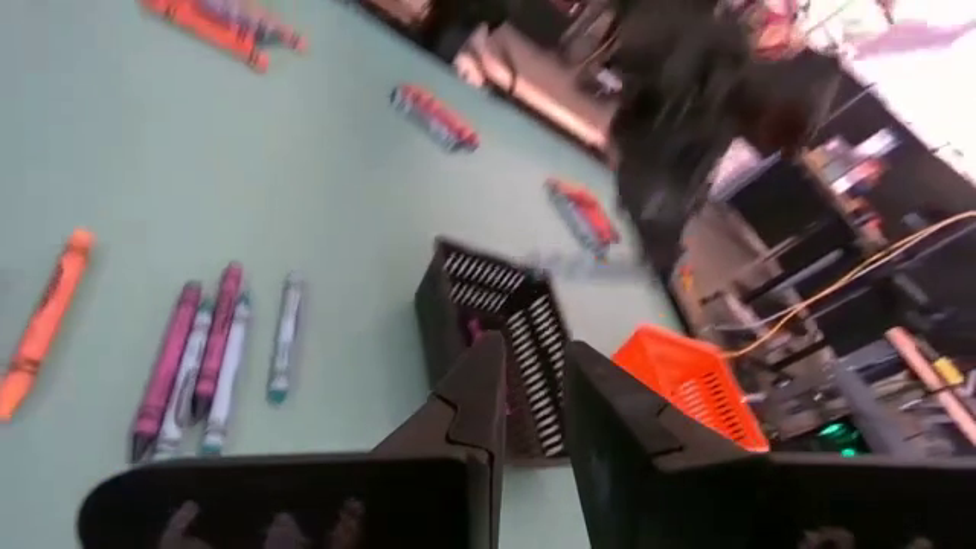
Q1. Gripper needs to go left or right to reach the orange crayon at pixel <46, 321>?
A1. Left.

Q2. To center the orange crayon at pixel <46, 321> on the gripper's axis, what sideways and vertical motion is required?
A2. Left: 19.8 centimetres, then down: 3.4 centimetres.

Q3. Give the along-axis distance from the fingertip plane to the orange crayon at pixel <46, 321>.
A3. 8.7 centimetres.

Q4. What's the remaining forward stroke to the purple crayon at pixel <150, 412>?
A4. 7.7 centimetres.

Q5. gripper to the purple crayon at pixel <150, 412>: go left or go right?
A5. Left.

